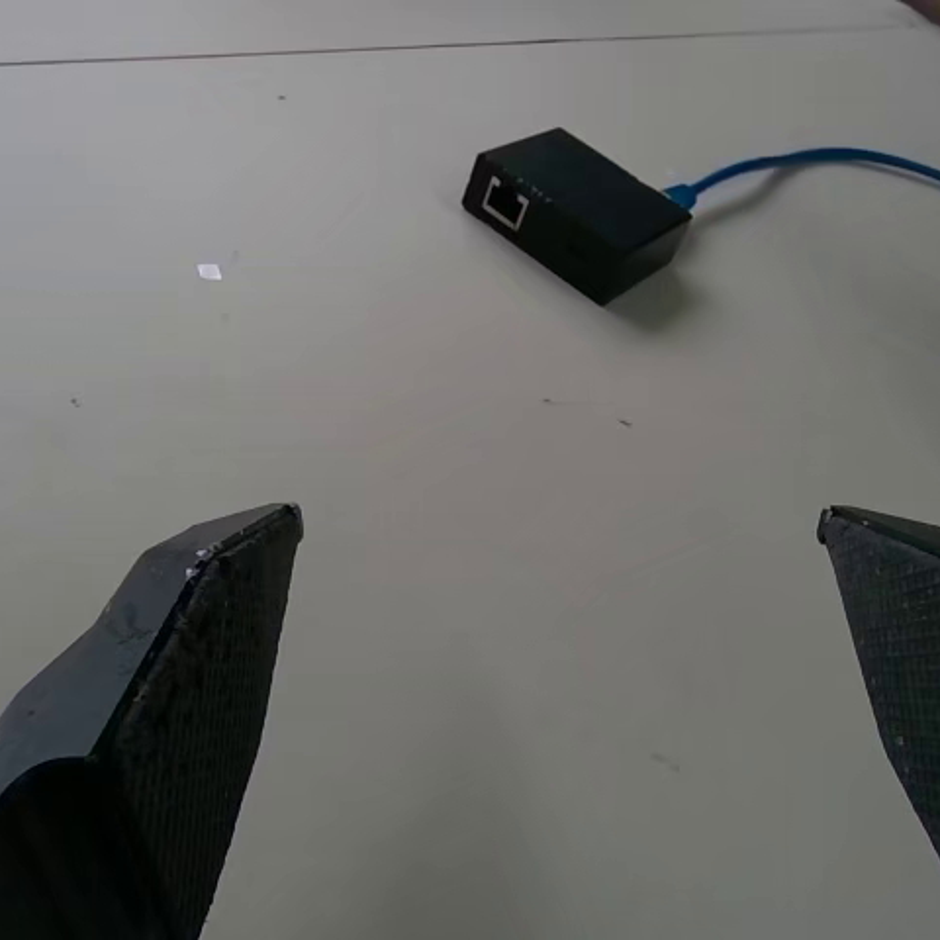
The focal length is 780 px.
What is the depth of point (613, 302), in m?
0.23
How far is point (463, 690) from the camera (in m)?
0.12
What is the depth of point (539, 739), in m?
0.12
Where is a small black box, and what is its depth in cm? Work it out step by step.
Position in the image: (602, 230)
Endpoints: (492, 151), (657, 267)
Apparent span = √((657 − 492)² + (267 − 151)²) = 202 px
Actual span ≈ 6.3 cm
Depth = focal length × actual span / apparent span = 780 × 6.3 / 202 = 24.3 cm
